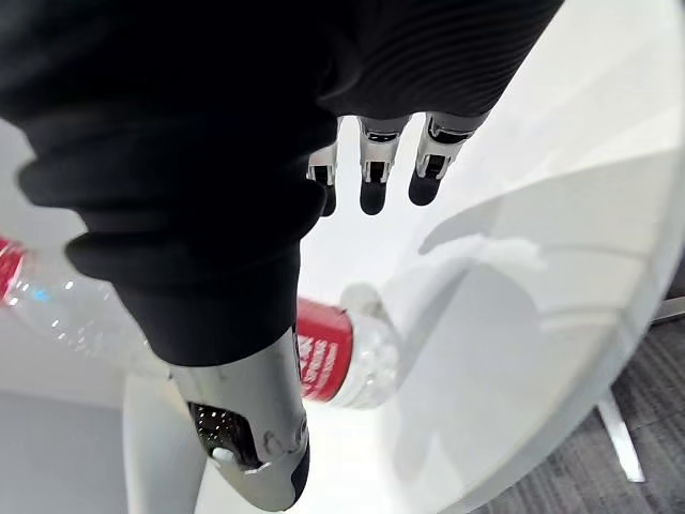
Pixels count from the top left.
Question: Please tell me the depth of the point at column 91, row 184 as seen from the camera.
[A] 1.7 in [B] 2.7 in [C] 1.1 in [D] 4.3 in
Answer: A

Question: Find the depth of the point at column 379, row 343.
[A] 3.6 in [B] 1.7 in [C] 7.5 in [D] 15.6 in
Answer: C

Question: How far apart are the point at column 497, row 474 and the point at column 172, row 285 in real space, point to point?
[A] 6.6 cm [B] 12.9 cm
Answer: B

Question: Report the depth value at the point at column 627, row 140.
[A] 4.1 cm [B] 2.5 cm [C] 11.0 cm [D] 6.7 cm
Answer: C

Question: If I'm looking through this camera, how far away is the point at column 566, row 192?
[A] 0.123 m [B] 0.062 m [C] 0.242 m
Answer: A

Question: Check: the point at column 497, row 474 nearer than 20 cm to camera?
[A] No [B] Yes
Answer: B

